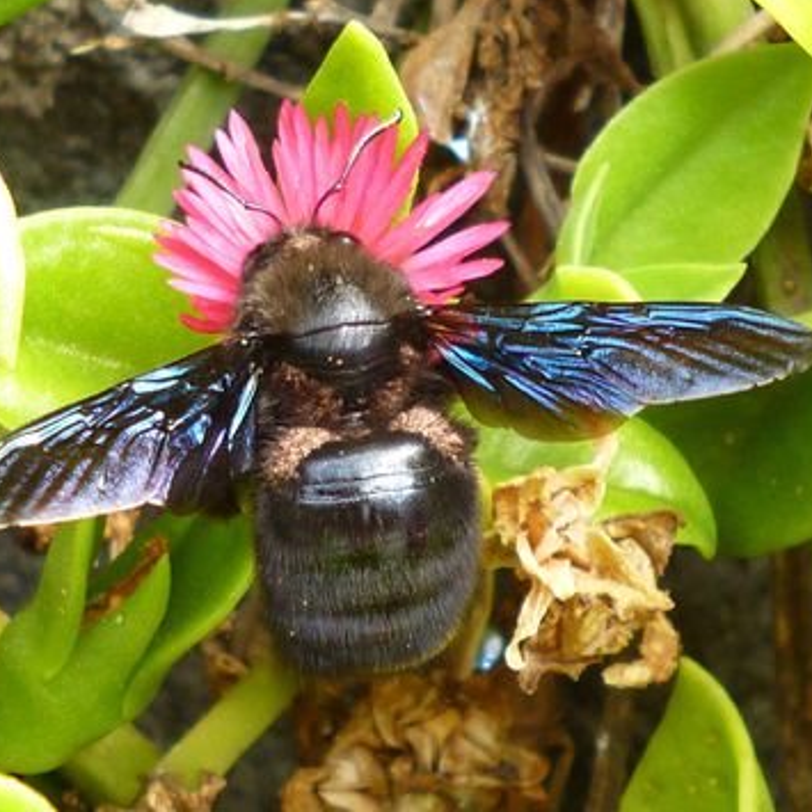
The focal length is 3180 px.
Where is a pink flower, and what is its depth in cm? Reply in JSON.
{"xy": [325, 204], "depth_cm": 16.9}
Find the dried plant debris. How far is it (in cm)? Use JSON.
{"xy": [586, 579], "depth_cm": 16.8}
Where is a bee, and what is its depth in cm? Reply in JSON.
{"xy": [360, 424], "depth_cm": 16.1}
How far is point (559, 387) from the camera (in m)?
0.165
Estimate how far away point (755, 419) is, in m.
0.190
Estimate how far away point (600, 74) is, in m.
0.205
